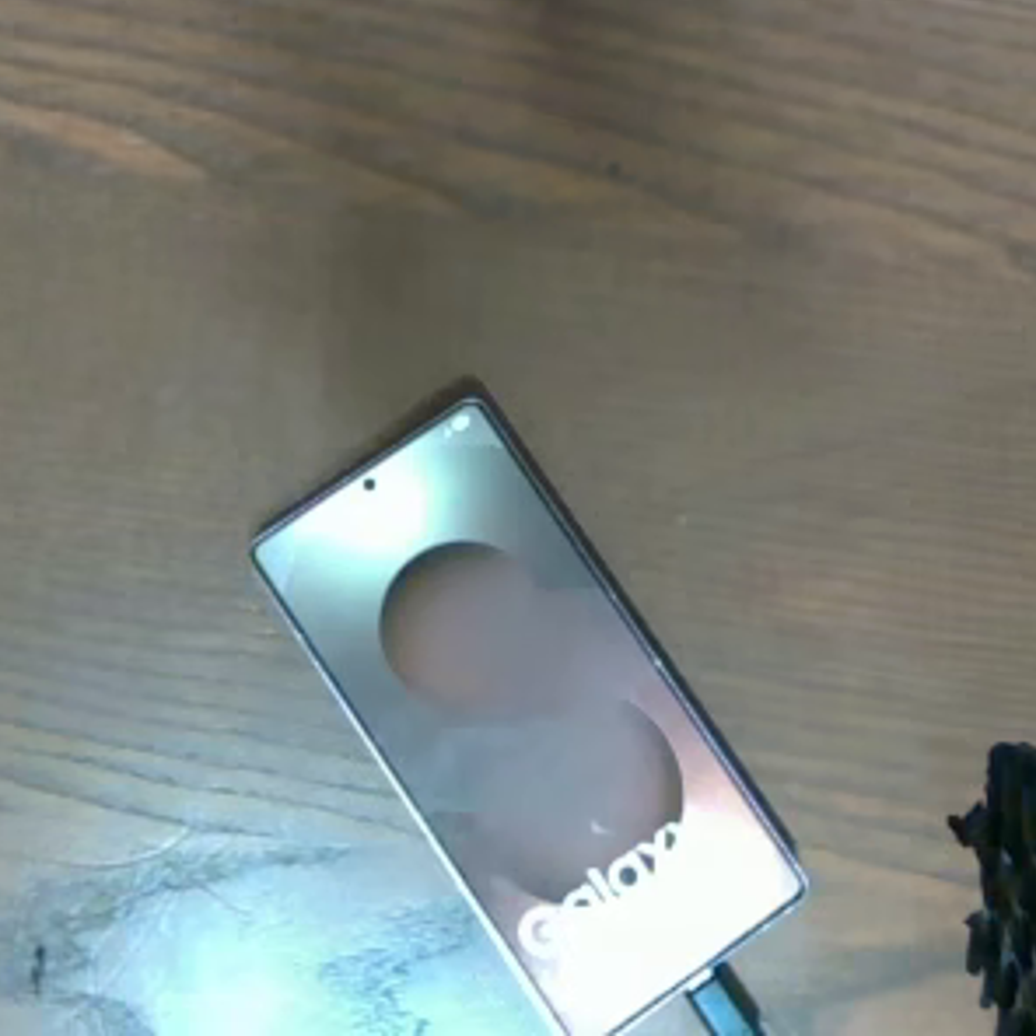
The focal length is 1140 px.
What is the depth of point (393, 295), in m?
0.33
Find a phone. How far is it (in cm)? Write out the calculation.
Location: (568, 775)
Edges: (407, 800), (648, 638)
Size in pixels = sqrt((648 - 407)^2 + (800 - 638)^2) = 290 px
Physical size ≈ 7.8 cm
Distance = focal length * physical size / size in pixels = 1140 * 7.8 / 290 = 30.7 cm
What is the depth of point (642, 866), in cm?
30.3
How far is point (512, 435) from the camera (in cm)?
32.8
